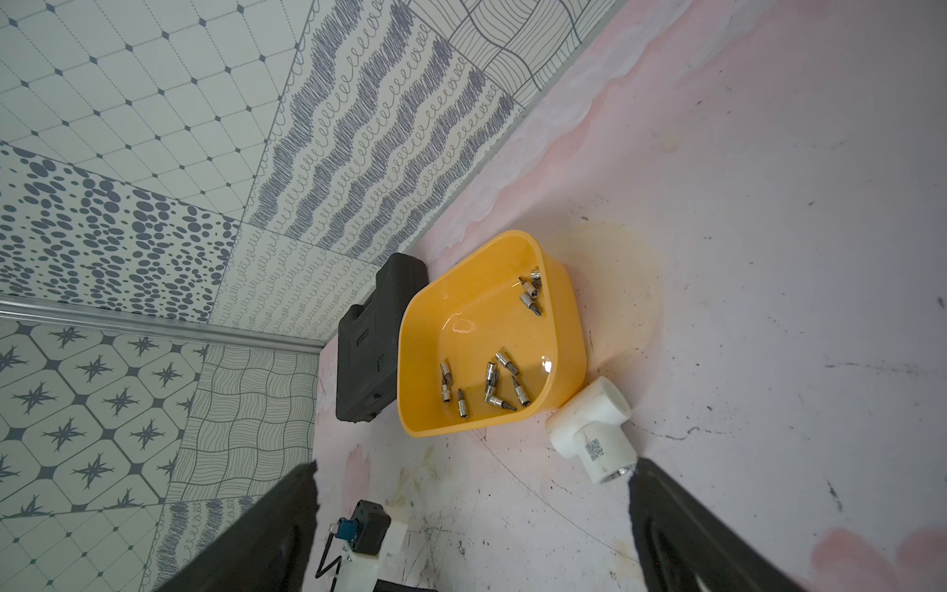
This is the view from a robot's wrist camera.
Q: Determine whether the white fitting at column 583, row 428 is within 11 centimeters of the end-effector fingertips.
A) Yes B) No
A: B
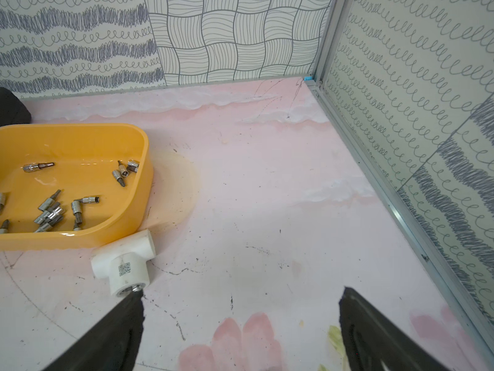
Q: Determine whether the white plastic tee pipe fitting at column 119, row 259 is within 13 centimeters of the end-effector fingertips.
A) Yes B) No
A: B
